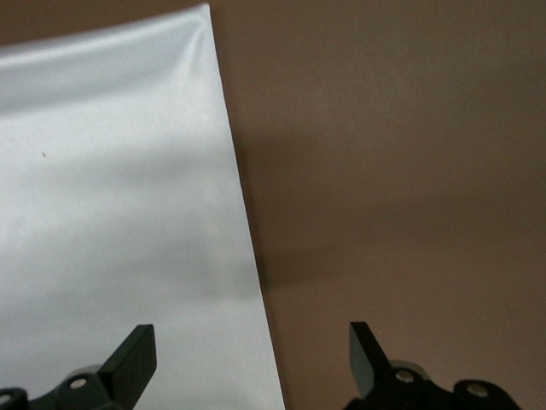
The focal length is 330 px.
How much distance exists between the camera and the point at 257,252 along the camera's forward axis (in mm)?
279

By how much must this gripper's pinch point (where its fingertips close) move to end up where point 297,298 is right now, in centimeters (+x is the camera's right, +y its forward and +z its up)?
(3.0, 12.3, -2.0)

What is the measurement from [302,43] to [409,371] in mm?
223

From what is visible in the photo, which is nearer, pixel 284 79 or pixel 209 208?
pixel 284 79

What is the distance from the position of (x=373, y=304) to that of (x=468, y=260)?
87mm

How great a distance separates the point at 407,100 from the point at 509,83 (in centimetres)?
7.6

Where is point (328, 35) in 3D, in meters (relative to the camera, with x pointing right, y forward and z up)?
(0.039, 0.242, 0.126)

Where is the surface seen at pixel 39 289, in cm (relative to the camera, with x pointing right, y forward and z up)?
(-21.0, 29.1, -7.4)

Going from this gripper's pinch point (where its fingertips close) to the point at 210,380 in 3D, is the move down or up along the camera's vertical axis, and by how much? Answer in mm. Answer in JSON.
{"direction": "down", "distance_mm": 103}

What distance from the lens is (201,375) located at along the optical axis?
30.5 cm

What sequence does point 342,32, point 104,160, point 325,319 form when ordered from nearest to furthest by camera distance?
point 342,32 < point 104,160 < point 325,319

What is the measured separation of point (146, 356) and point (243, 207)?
0.491 ft

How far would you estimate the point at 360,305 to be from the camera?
0.286 meters

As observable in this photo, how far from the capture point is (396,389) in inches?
3.83

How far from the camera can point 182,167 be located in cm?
26.5

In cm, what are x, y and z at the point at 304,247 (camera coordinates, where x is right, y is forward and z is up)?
(2.4, 27.7, -3.4)

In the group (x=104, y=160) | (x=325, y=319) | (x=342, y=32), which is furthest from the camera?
(x=325, y=319)

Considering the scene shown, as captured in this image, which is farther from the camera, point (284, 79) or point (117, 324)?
point (117, 324)

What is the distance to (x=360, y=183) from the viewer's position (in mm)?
264

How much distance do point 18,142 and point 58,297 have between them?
13.7 cm

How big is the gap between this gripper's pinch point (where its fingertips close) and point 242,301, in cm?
12.8

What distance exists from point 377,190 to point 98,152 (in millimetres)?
226

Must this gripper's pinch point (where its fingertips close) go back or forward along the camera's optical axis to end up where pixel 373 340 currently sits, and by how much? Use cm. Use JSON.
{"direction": "back", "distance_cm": 3.5}

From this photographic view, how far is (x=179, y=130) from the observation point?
258 millimetres

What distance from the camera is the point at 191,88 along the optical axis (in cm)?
25.1

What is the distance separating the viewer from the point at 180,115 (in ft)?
0.839
